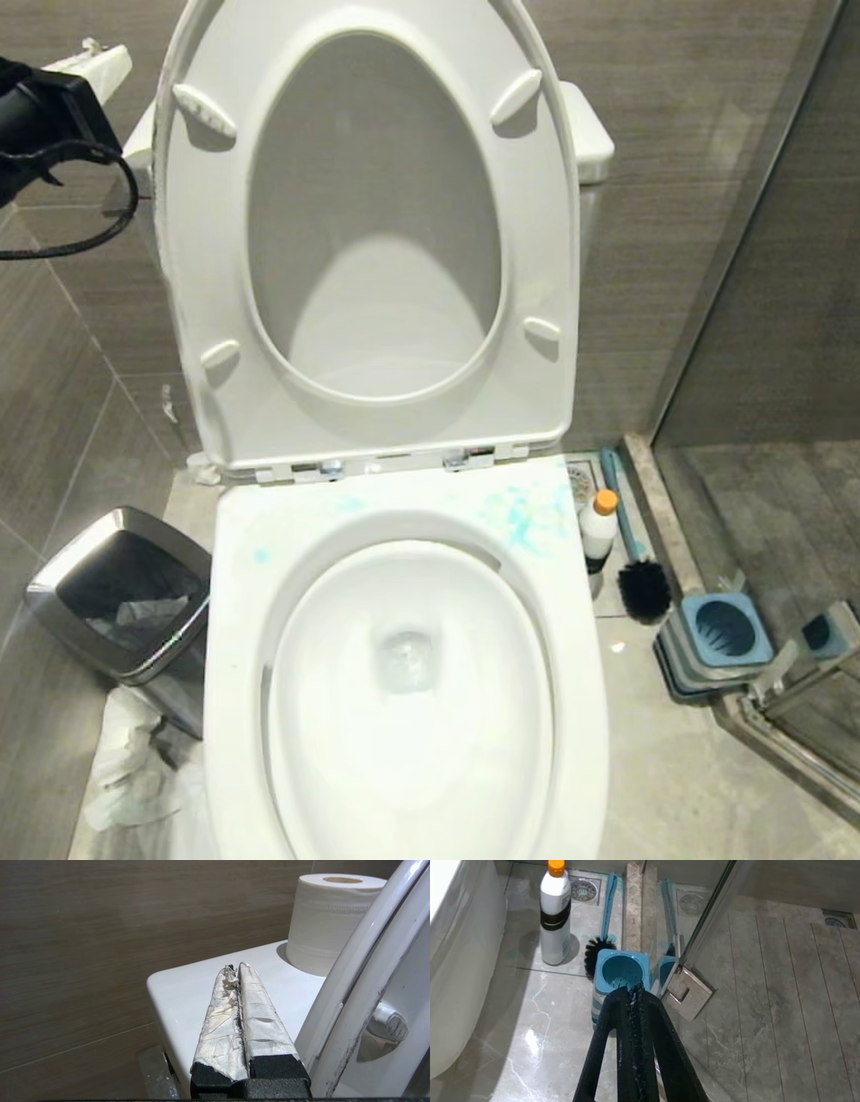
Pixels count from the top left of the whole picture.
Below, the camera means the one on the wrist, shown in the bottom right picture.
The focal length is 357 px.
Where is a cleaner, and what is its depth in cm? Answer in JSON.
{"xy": [555, 911], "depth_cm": 72.4}
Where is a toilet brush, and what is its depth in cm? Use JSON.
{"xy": [603, 927], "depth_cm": 91.9}
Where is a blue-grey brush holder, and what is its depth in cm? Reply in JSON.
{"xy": [622, 974], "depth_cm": 72.7}
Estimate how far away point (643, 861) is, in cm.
95.5
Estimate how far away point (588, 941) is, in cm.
90.1
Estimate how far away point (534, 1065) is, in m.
0.751
